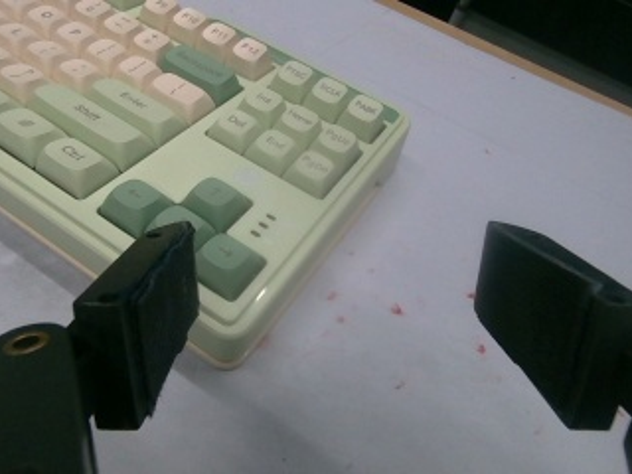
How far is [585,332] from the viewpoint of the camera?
0.071 m

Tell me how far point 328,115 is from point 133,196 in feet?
0.323

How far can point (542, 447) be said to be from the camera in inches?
6.05

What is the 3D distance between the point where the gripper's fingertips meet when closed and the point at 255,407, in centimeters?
5.9

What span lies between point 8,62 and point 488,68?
0.349 m

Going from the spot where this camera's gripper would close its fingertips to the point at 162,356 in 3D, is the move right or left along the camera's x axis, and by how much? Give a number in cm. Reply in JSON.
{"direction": "left", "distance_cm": 3.4}

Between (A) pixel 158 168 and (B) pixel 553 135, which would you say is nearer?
(A) pixel 158 168

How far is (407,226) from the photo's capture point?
0.213 meters

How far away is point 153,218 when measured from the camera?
0.142 metres

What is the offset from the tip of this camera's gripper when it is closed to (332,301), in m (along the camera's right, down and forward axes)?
(0.001, 0.019, 0.059)

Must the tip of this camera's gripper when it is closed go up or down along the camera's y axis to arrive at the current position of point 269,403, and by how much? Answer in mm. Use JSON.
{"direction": "down", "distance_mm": 47}

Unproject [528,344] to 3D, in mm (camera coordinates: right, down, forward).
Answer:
(41, 21, 84)

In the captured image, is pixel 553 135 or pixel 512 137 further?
pixel 553 135

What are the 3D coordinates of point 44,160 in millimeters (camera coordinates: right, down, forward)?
(-95, -27, 147)

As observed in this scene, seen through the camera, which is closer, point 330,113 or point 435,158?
point 330,113

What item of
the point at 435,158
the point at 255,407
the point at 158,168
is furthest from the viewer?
the point at 435,158

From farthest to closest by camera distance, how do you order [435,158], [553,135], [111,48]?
[553,135]
[435,158]
[111,48]

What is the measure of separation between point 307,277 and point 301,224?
0.021m

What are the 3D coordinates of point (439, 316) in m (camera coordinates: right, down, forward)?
(0.051, 0.033, 0.180)

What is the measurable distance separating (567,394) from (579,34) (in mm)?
1688

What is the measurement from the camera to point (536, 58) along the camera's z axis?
4.870 feet

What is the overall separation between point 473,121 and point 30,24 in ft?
0.876

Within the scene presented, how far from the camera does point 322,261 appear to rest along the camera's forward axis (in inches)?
6.97

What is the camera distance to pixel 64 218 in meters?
0.141

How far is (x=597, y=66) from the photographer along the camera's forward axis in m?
1.425

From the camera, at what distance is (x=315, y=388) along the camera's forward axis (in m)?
0.146

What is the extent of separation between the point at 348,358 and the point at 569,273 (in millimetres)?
96
